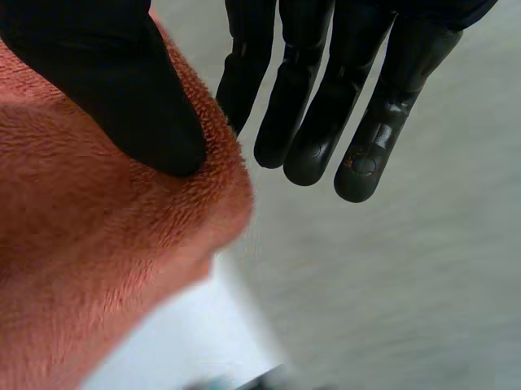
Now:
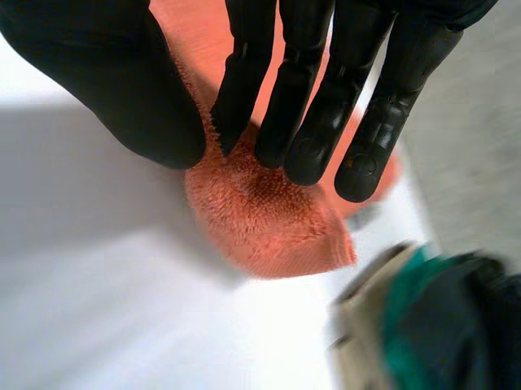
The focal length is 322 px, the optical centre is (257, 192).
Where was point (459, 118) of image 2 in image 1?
[274, 206]
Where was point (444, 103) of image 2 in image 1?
[259, 194]
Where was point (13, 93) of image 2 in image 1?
out of view
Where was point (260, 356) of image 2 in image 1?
out of view
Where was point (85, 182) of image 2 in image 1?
out of view
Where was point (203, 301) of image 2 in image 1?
out of view
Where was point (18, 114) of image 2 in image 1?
out of view
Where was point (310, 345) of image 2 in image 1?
out of view
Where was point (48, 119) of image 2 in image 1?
out of view
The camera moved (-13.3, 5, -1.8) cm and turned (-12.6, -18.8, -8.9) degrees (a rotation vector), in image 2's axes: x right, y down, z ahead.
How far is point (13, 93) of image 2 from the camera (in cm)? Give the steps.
Same point in image 1: out of view, so can't triangulate
Depth ≈ 14.3 cm
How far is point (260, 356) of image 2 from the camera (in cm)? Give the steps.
Same point in image 1: out of view, so can't triangulate
Depth ≈ 21.0 cm
